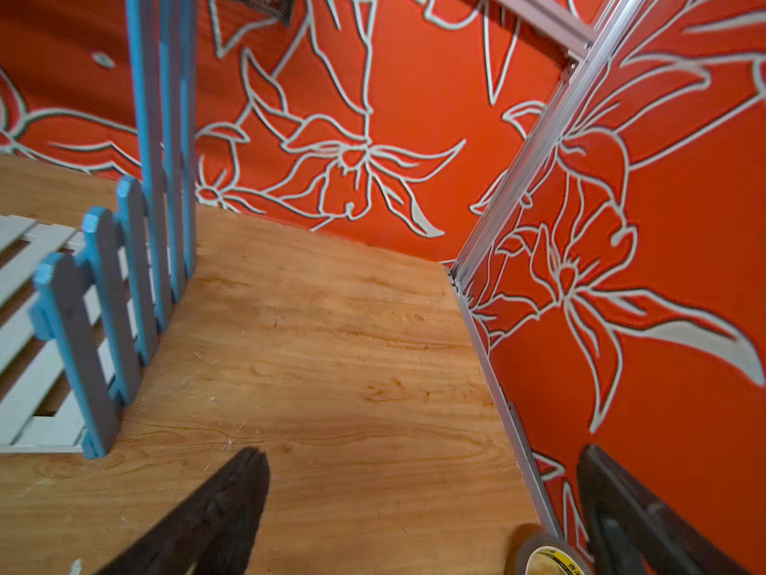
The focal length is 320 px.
Input: With depth held fixed, what translation aligns the gripper with the tape roll @ <549, 555>?
Output: Right 12.6cm and down 27.7cm.
Input: how far is the tape roll @ <549, 555> in front of gripper along the direction its pointing
Output: Approx. 10.8cm.
